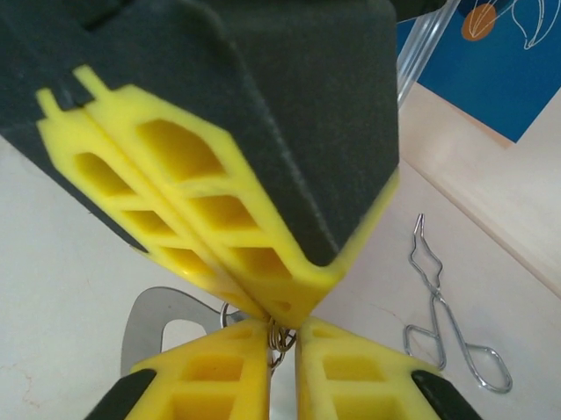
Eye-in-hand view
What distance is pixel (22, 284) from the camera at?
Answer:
around 0.252 m
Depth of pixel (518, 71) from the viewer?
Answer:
around 0.551 m
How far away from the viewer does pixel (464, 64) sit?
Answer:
around 0.629 m
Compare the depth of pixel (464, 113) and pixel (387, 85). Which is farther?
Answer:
pixel (464, 113)
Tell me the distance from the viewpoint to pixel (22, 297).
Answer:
around 0.245 m
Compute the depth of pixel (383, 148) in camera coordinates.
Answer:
around 0.062 m
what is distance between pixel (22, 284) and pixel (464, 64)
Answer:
around 0.725 m
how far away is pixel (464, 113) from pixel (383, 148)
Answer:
around 0.674 m
